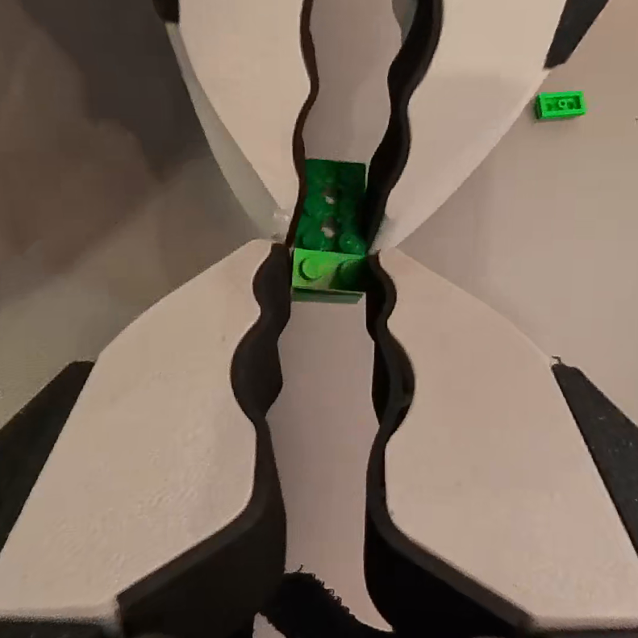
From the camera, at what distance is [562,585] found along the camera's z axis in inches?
2.59

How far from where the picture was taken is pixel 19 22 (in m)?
0.195

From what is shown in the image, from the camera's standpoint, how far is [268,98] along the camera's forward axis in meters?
0.119

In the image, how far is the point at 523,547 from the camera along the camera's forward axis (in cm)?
6.9

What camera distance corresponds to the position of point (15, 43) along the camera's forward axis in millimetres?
194

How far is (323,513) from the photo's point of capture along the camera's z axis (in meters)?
0.197

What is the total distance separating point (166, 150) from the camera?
0.199 meters
